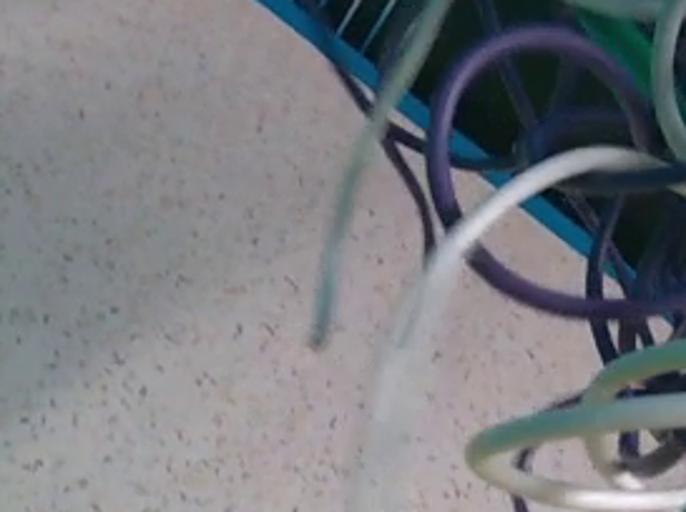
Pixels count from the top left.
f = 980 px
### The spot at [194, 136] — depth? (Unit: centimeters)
The depth is 42.7 centimeters.

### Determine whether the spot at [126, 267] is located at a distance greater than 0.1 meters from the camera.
yep

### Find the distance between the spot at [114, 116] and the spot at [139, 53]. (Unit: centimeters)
That's roughly 5.9 centimeters.

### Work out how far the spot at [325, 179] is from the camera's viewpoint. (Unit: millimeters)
456 millimeters.

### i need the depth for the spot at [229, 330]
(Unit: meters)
It's roughly 0.344 meters from the lens.

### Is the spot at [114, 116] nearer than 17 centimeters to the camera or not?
nope

